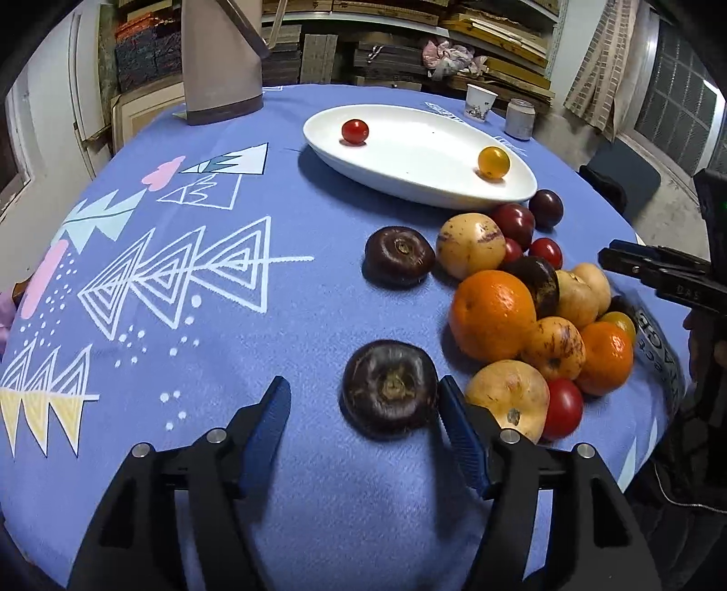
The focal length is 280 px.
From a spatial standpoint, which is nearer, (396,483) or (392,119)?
(396,483)

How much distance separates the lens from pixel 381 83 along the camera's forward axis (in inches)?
43.59

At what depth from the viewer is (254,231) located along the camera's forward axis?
186 millimetres

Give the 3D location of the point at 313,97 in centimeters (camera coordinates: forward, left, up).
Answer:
(45.0, 10.5, 43.9)

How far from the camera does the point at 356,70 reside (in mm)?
1078

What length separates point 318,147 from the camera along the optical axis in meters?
0.20

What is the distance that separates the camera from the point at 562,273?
0.15 meters

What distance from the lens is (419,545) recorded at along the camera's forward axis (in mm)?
85

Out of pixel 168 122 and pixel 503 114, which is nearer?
pixel 168 122

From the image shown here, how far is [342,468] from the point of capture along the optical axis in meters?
0.10

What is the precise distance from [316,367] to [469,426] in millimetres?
78

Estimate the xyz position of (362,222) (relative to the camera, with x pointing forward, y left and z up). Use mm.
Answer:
(204, 2, 66)

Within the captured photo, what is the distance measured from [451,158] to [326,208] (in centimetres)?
19.0

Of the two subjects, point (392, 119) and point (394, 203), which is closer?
point (394, 203)

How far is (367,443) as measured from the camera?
11.3cm

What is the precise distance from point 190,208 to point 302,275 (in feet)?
0.45

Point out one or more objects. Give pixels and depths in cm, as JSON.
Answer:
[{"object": "white oval plate", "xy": [423, 173], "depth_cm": 25.3}, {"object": "red cherry tomato", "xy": [355, 131], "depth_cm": 25.9}, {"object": "dark mangosteen", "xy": [390, 389], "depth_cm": 10.8}, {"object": "yellow tomato", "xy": [494, 162], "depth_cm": 25.2}]

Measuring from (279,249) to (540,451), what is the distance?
0.18m
